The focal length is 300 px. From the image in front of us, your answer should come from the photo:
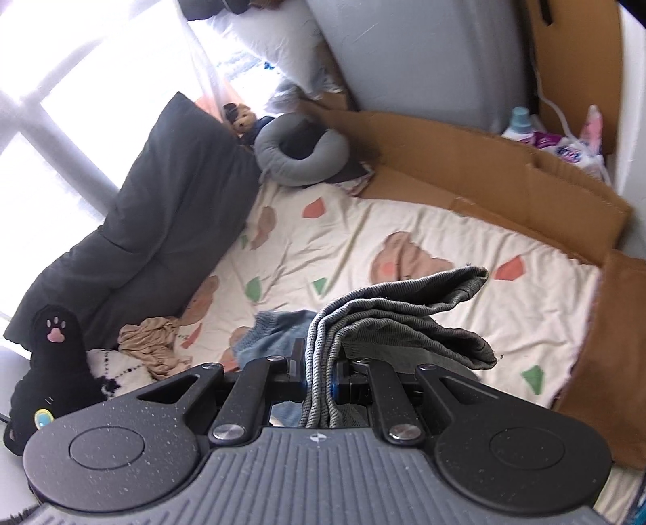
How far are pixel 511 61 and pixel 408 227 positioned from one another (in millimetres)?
518

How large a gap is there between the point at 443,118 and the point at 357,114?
0.877 feet

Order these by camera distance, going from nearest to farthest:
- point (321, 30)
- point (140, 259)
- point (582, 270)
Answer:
point (582, 270) < point (321, 30) < point (140, 259)

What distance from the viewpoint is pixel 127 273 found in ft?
2.670

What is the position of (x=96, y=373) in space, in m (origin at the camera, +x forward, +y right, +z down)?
(0.656, -0.666, 0.283)

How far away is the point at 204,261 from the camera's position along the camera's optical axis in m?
0.938

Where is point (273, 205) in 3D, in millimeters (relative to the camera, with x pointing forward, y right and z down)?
(926, -162, -226)

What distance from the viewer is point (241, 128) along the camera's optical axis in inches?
35.06

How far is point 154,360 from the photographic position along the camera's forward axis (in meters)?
0.786

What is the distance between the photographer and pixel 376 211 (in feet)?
2.638

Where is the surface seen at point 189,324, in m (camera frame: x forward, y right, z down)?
(0.903, -0.441, 0.155)

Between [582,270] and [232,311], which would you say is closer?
[582,270]

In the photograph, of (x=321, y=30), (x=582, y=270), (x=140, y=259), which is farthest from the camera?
(x=140, y=259)

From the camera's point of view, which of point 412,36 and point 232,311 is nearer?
point 412,36

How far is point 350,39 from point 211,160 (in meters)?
0.547

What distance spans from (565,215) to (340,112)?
2.202ft

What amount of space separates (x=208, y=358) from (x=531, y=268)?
851mm

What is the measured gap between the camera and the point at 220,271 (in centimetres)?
96.0

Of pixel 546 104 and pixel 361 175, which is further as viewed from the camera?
pixel 361 175

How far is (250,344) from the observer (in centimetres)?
67.9

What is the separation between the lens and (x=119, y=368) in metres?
0.686

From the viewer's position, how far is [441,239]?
0.677 metres

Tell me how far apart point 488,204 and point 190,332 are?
93.6 centimetres
